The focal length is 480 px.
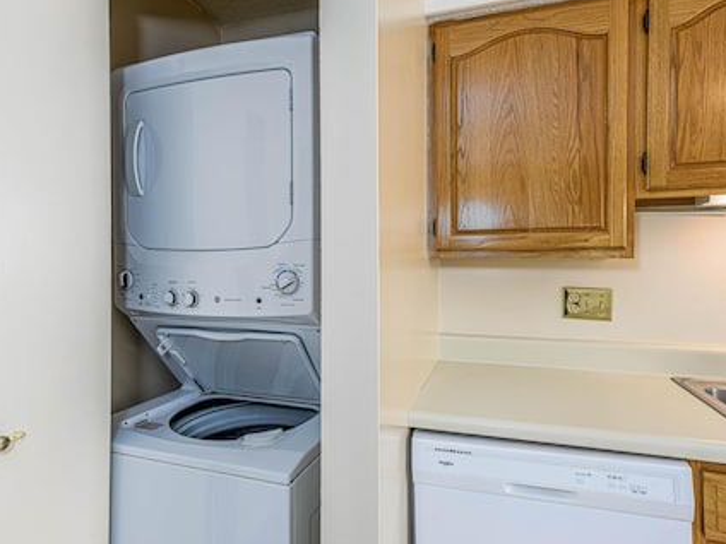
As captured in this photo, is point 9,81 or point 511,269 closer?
point 9,81

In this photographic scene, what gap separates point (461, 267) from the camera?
1.93 metres

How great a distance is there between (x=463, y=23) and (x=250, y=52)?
74 cm

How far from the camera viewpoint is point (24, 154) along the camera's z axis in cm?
115

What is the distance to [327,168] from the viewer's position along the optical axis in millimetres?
1110

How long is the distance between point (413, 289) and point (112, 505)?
3.61 ft

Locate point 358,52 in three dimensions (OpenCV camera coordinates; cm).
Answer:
(-1, -49, 105)

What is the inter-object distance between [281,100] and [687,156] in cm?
118

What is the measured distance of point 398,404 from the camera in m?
1.25

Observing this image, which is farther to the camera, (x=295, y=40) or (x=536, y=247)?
(x=536, y=247)

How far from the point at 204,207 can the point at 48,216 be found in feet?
1.27

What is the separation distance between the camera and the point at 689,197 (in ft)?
4.60

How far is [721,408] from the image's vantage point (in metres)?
1.30

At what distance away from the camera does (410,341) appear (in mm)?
1438

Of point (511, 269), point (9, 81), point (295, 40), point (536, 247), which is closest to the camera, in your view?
point (9, 81)

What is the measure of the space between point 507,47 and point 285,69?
75 cm

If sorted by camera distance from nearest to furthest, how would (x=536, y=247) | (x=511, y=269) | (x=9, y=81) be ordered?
(x=9, y=81), (x=536, y=247), (x=511, y=269)

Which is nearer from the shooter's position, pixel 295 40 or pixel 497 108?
pixel 295 40

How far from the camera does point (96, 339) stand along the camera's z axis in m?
1.38

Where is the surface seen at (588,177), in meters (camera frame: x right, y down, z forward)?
(0.71, -0.30, 1.48)

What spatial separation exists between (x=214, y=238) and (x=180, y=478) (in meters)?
0.68

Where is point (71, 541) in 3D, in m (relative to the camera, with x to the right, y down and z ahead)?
(-0.77, 0.71, 1.33)

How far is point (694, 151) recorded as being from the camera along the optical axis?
1358 mm
